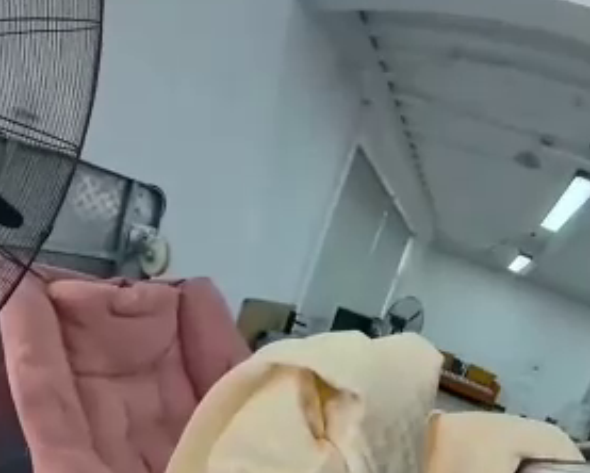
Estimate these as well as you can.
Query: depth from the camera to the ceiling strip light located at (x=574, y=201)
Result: About 216.3 centimetres
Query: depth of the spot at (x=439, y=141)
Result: About 319.9 centimetres
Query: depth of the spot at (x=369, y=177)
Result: About 370.3 centimetres
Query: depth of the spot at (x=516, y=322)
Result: About 428.7 centimetres
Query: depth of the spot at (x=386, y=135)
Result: About 313.8 centimetres
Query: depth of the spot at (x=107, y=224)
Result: About 104.9 centimetres
